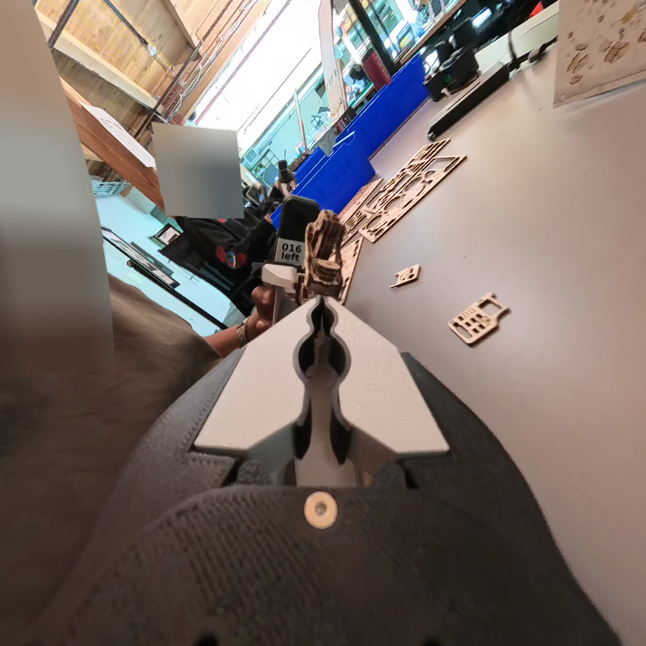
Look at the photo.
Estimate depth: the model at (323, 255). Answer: 17.0 centimeters
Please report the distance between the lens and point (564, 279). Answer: 16.6 centimeters
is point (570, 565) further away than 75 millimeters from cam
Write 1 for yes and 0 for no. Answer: 1
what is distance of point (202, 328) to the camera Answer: 373.3 centimeters
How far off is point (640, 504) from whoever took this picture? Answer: 9.5 centimeters
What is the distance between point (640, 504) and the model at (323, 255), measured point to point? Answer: 17.1 centimeters
